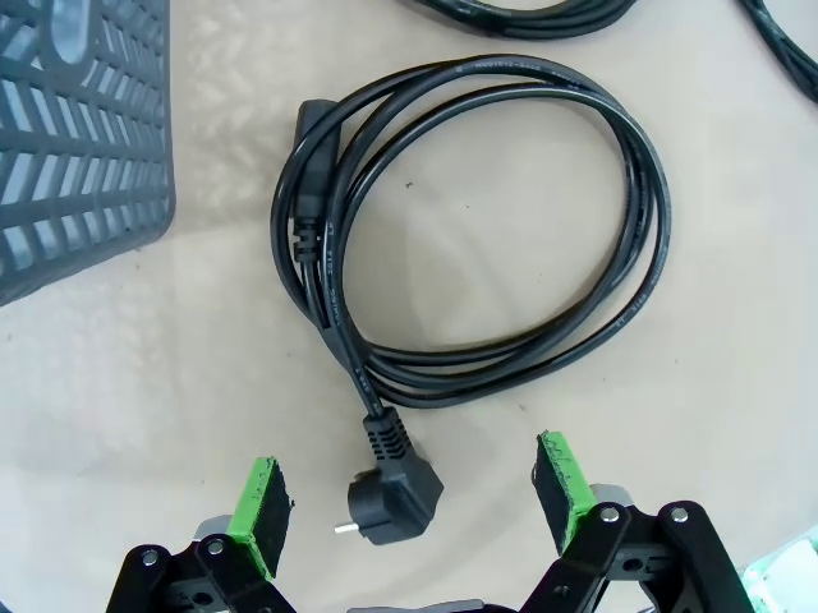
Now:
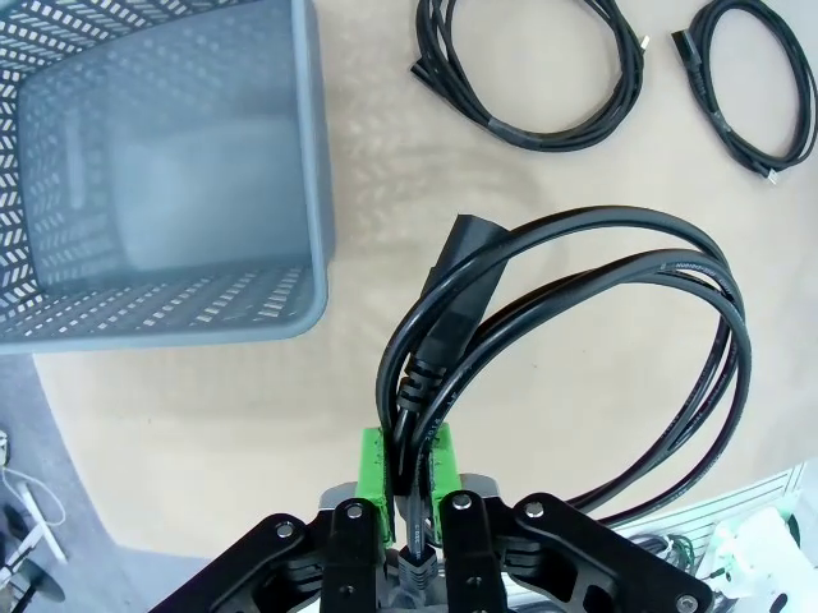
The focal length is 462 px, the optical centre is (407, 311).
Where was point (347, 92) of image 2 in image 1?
out of view
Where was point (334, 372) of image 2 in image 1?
[192, 418]
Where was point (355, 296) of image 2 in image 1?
[210, 294]
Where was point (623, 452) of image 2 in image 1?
hidden
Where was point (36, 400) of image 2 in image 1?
out of view
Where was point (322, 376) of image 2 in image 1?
[176, 424]
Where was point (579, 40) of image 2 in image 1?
out of view
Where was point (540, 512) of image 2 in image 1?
on the gripper
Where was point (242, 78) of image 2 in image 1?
out of view
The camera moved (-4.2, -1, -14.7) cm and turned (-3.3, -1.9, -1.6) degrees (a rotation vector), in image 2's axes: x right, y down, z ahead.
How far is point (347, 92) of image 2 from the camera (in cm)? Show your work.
In image 1: out of view, so can't triangulate
Depth ~ 29.6 cm
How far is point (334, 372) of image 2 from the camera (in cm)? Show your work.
In image 1: (192, 418)
Lens distortion: too large to triangulate
Depth ~ 35.9 cm
